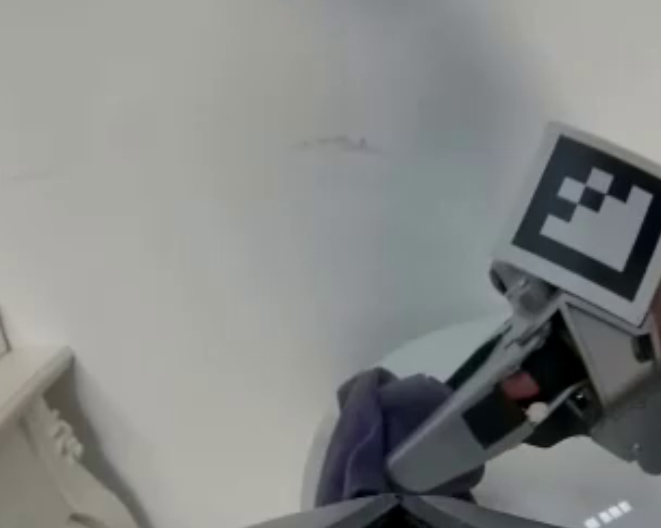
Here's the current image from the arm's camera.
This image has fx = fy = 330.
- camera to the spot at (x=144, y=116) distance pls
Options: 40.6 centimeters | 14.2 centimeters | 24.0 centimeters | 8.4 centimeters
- 40.6 centimeters
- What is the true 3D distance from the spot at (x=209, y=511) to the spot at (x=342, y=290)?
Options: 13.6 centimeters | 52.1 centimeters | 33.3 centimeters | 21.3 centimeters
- 52.1 centimeters
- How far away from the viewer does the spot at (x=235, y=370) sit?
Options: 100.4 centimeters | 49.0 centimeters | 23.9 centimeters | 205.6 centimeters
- 49.0 centimeters
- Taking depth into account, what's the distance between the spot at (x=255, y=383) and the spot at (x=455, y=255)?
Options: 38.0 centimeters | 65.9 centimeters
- 38.0 centimeters
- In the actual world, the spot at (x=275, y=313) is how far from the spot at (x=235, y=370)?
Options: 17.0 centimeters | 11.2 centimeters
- 11.2 centimeters
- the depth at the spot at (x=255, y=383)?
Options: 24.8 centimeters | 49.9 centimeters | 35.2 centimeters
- 49.9 centimeters
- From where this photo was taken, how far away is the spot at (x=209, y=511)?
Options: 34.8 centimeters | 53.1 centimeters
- 53.1 centimeters
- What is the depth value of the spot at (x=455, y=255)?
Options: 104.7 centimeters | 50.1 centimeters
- 50.1 centimeters
